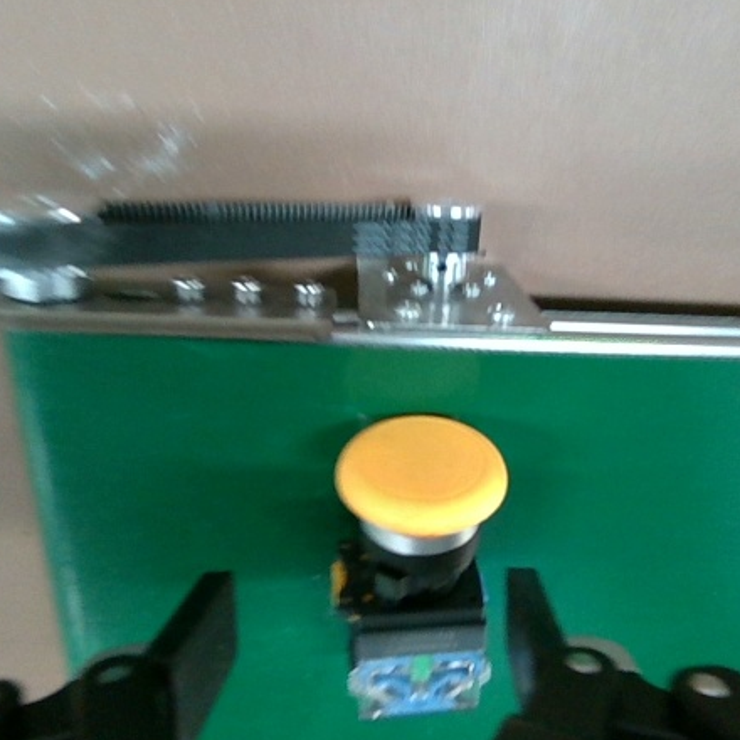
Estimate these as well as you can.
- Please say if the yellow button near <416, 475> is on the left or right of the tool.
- Right
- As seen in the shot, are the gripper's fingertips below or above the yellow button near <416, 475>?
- Below
